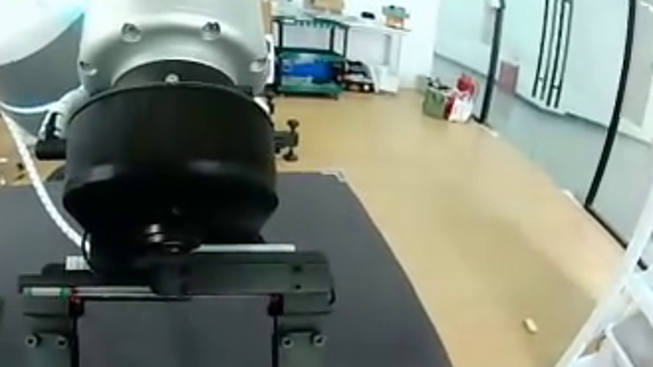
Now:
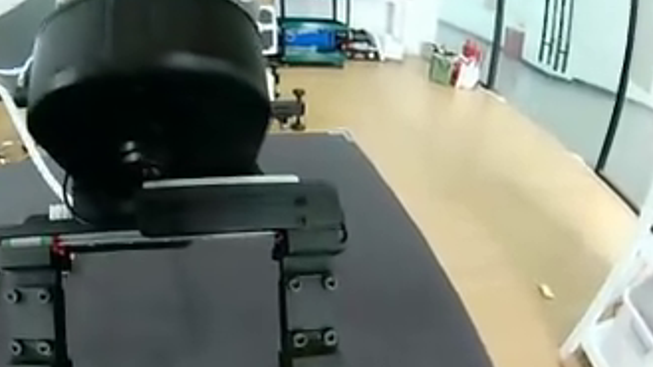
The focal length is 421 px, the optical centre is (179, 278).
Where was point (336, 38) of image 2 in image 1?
[332, 69]
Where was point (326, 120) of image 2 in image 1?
[319, 153]
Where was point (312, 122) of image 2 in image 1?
[305, 153]
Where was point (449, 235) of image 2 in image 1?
[436, 269]
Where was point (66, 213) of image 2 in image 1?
[82, 264]
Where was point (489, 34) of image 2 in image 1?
[484, 68]
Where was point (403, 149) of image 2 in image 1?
[394, 183]
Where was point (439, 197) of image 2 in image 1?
[427, 231]
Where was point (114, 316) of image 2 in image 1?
[110, 348]
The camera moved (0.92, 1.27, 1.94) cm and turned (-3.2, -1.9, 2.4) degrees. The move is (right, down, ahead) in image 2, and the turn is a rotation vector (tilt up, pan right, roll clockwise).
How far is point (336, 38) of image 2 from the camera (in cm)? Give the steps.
Same point in image 1: (332, 69)
Lens distortion: too large to triangulate
Estimated depth ≈ 311.7 cm
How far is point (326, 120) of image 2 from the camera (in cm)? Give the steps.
Same point in image 1: (319, 153)
Lens distortion: too large to triangulate
Estimated depth ≈ 232.1 cm
